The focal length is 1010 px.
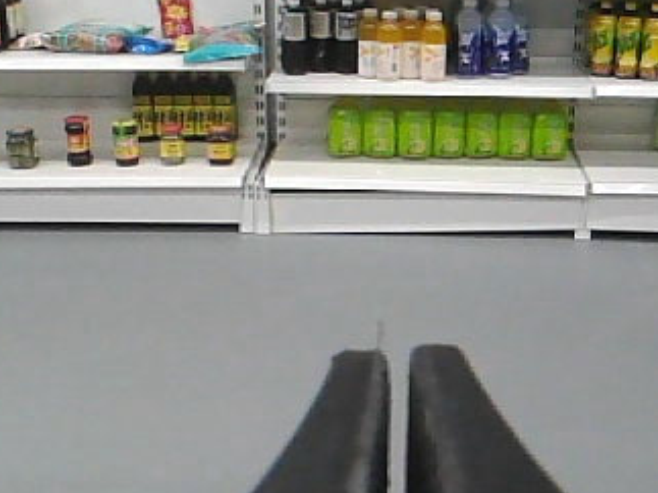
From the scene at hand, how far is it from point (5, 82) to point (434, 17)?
1287mm

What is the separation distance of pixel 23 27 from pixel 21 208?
0.542 meters

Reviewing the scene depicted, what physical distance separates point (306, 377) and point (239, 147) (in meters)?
1.052

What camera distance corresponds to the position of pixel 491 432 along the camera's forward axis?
9.7 cm

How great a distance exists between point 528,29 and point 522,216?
58.1 cm

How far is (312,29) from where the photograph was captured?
272.0cm

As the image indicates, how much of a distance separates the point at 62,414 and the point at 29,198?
38.06 inches

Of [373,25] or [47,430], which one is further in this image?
[373,25]

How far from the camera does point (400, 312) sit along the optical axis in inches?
90.88

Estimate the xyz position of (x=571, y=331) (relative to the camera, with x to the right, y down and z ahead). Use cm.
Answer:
(53.1, 18.7, 221.2)

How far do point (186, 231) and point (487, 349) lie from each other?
39.77 inches

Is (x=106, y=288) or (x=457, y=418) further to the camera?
(x=106, y=288)

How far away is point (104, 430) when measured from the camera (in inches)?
74.55

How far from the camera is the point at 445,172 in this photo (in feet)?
9.058

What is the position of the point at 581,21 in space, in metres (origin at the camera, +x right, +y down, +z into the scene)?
(0.719, -0.644, 2.814)

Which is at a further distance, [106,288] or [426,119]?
[426,119]

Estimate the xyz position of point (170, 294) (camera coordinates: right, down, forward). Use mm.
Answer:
(-374, 111, 2417)

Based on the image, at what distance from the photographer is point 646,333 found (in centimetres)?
220.6

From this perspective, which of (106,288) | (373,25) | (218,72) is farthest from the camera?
(218,72)

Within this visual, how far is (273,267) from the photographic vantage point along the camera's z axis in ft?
8.390

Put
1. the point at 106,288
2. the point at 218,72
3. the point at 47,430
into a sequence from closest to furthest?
the point at 47,430, the point at 106,288, the point at 218,72

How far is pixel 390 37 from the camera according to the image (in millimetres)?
2628

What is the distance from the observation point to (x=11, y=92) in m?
3.010
